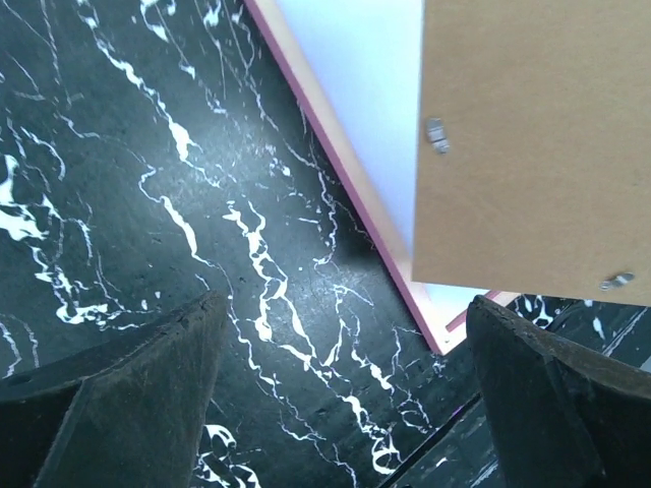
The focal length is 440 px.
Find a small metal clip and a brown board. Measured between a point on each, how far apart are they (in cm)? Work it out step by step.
Small metal clip: pixel (436, 134), depth ≈ 24.2 cm
Brown board: pixel (609, 102), depth ≈ 21.4 cm
Difference across the image ≈ 8.0 cm
Depth difference = 24.2 - 21.4 = 2.8 cm
Distance = sqrt(difference across the image^2 + depth difference^2) = sqrt(8.0^2 + 2.8^2) = 8.5 cm
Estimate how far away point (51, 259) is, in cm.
30.3
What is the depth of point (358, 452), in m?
0.393
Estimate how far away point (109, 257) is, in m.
0.316
